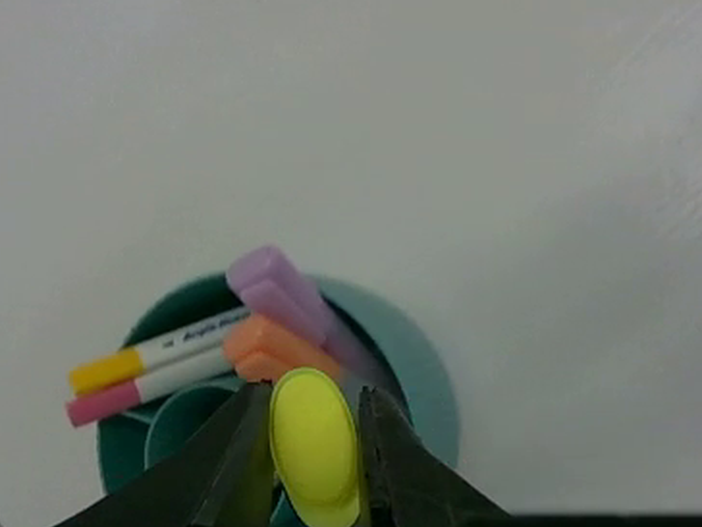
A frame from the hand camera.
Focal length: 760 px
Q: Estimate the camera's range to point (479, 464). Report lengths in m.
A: About 0.358 m
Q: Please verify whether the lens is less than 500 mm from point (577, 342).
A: Yep
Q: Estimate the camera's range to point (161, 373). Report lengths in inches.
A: About 11.7 in
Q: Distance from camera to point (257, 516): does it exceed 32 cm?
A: Nope
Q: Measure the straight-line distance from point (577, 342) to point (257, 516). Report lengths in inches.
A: About 9.7 in
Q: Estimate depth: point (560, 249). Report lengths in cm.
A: About 35.1 cm
